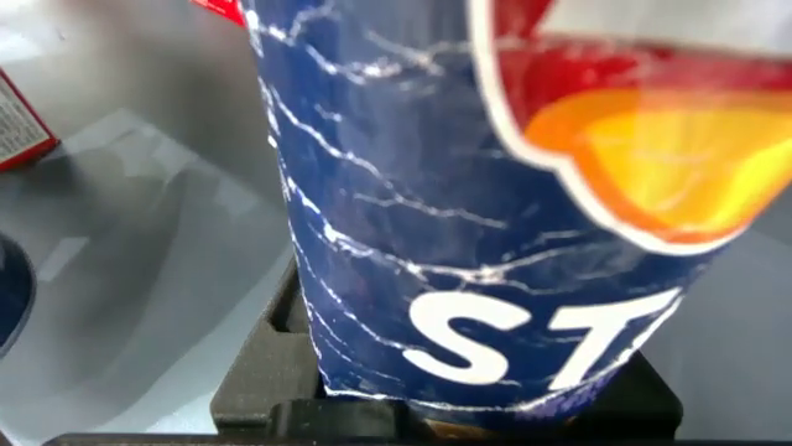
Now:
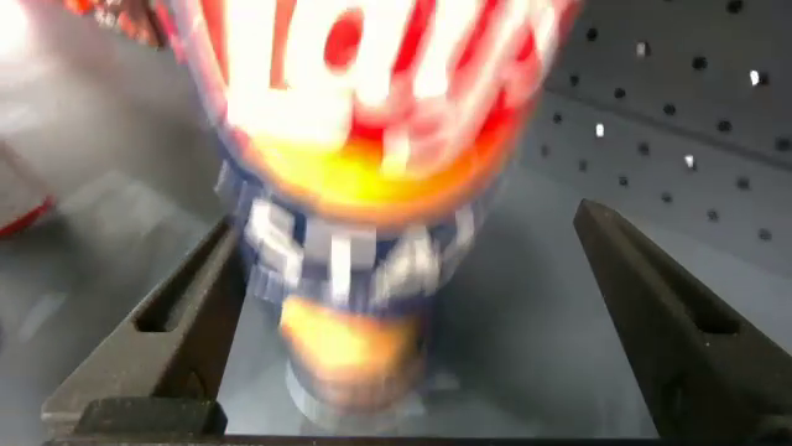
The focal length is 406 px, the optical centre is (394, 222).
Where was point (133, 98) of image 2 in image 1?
[140, 31]
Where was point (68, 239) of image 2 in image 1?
[81, 180]
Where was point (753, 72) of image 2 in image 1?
out of view
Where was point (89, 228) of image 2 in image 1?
[103, 169]
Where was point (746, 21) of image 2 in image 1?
out of view
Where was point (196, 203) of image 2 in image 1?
[217, 147]
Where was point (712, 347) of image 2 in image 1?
on the gripper
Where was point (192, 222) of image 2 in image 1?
[215, 167]
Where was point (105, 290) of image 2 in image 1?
[126, 235]
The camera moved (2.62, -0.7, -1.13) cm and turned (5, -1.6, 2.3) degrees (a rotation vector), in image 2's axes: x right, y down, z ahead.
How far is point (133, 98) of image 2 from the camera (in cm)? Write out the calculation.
Same point in image 1: (140, 31)
Lens distortion: small
Without the rotation = (140, 31) rotated by (-5, 1.6, -2.3) degrees = (158, 85)
Disparity in x = 158 - 133 = 25 px
Pixels from centre = 158 - 394 = -236 px
Depth = (focal length * move right - pixels from centre * move ahead) / disparity = (406 * 2.62 - (-236) * (-1.13)) / 25 = (1063.72 - 266.68) / 25 = 797.04 / 25 = 31.9 cm
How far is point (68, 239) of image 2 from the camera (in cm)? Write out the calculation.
Same point in image 1: (81, 180)
Lens distortion: small
Without the rotation = (81, 180) rotated by (-5, 1.6, -2.3) degrees = (99, 228)
Disparity in x = 99 - 68 = 31 px
Pixels from centre = 99 - 394 = -295 px
Depth = (focal length * move right - pixels from centre * move ahead) / disparity = (406 * 2.62 - (-295) * (-1.13)) / 31 = (1063.72 - 333.35) / 31 = 730.37 / 31 = 23.6 cm
